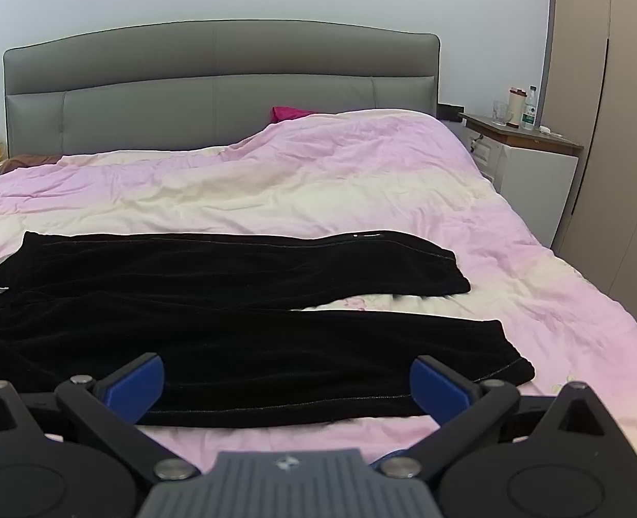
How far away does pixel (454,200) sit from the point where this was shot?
984 millimetres

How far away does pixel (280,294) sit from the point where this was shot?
629 millimetres

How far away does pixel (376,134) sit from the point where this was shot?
1241 millimetres

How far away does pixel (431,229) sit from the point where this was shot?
866 millimetres

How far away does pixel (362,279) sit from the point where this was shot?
686 millimetres

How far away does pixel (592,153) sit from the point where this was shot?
1591 millimetres

